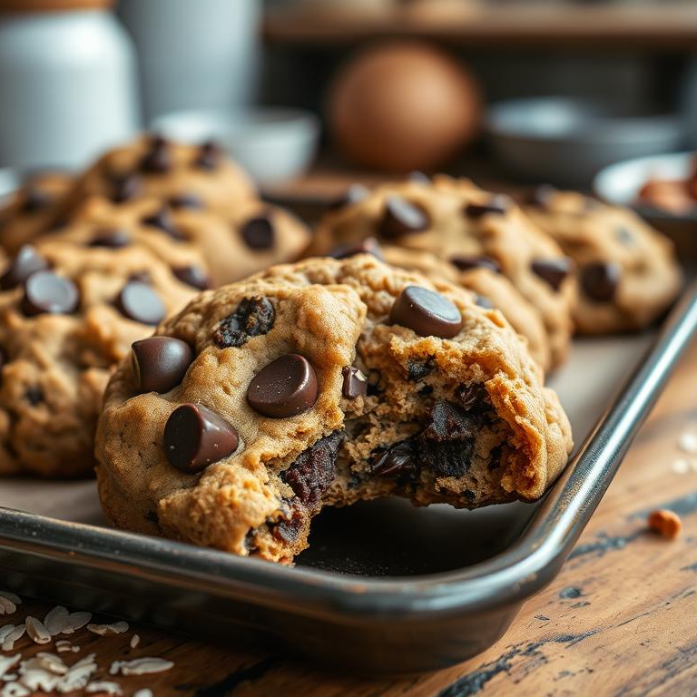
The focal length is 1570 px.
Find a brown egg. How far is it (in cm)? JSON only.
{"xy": [404, 108], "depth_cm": 52.8}
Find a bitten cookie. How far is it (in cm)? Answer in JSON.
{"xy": [323, 407], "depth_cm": 27.2}
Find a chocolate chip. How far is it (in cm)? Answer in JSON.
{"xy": [196, 438], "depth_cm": 26.5}
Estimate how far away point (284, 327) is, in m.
0.278
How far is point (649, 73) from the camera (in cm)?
55.2
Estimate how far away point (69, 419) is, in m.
0.310
